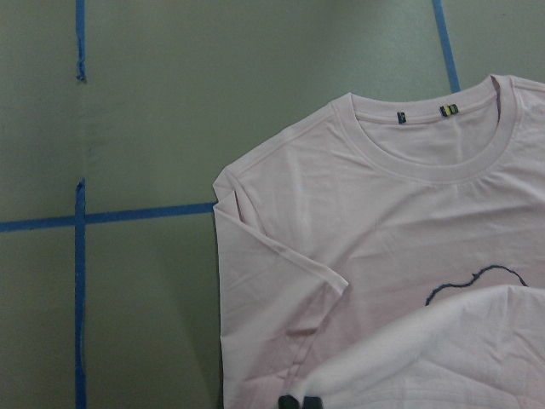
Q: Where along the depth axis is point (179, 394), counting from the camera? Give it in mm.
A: Estimated at 362 mm.
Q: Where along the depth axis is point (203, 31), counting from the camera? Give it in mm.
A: Estimated at 433 mm.
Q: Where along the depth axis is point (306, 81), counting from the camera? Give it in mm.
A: Estimated at 424 mm.
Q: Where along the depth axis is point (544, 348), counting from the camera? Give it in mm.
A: Estimated at 357 mm.
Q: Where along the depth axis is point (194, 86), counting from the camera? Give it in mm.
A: Estimated at 421 mm.
